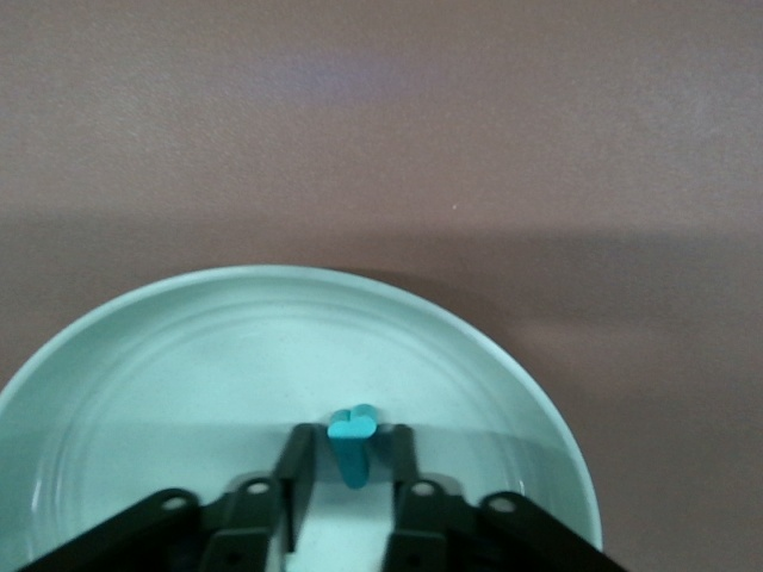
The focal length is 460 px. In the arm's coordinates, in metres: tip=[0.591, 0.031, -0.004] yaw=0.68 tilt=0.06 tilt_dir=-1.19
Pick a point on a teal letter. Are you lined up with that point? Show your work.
Teal letter: pixel (354, 440)
Where the gripper would land: (354, 455)
Gap right in the picture ≈ 0.001 m
Gap up in the picture ≈ 0.014 m
Picture right, in the arm's axes = (cos(yaw), sin(yaw)) = (cos(0.68), sin(0.68)) = (0.778, 0.629)
Picture up, in the arm's axes = (-sin(yaw), cos(yaw)) = (-0.629, 0.778)
Move = gap right × picture right + gap up × picture up = 0.001 × (0.778, 0.629) + 0.014 × (-0.629, 0.778) = (-0.008, 0.012) m
Goal = tip + move = (0.591, 0.031) + (-0.008, 0.012) = (0.583, 0.043) m
Distance to move = √((-0.008)² + 0.012²) = 0.014 m
Lined up (within 0.02 m)? 0.014 < 0.02, so yes
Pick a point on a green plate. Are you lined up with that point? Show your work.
Green plate: pixel (143, 358)
Where the gripper would land: (354, 455)
Gap right in the picture ≈ -0.065 m
Gap up in the picture ≈ 0.041 m
Picture right, in the arm's axes = (cos(yaw), sin(yaw)) = (cos(0.68), sin(0.68)) = (0.778, 0.629)
Picture up, in the arm's axes = (-sin(yaw), cos(yaw)) = (-0.629, 0.778)
Move = gap right × picture right + gap up × picture up = -0.065 × (0.778, 0.629) + 0.041 × (-0.629, 0.778) = (-0.076, -0.009) m
Goal = tip + move = (0.591, 0.031) + (-0.076, -0.009) = (0.515, 0.022) m
Distance to move = √((-0.076)² + (-0.009)²) = 0.077 m
Lined up (within 0.02 m)? 0.077 ≥ 0.02, so no
